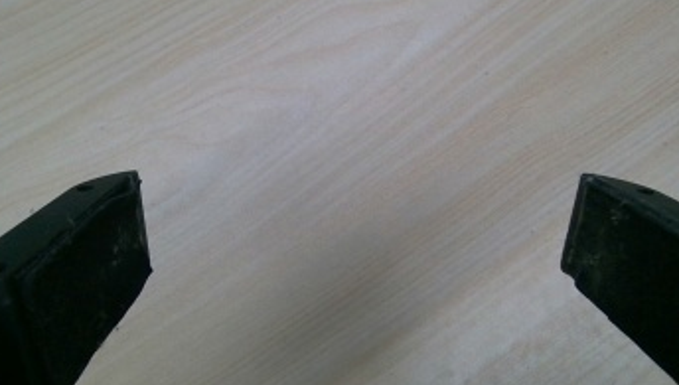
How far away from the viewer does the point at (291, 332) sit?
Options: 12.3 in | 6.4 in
6.4 in
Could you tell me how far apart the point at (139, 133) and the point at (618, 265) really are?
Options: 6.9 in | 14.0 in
6.9 in
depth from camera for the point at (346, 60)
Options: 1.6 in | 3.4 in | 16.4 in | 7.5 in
7.5 in
